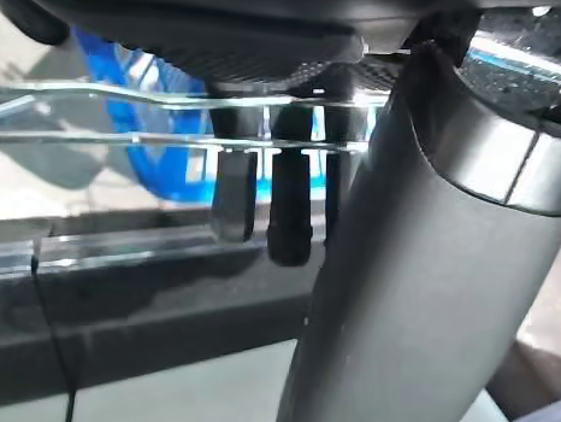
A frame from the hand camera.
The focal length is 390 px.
[request] Is point (557, 285) nearer the camera than point (184, 289) is? Answer yes or no.
[reply] No.
[request] If you measured straight from point (184, 289) to point (550, 332) with a ruler, what would you get? Report lengths in centimetres. Leave out the unit.
[reply] 85.7
[request] Where along the depth axis is point (246, 341), counting from the camera? Report lengths in centimetres. Leave out the unit.
[reply] 86.1
[request] Give me the depth of point (550, 332). Report lengths in centimetres. Leave out the unit.
[reply] 90.3
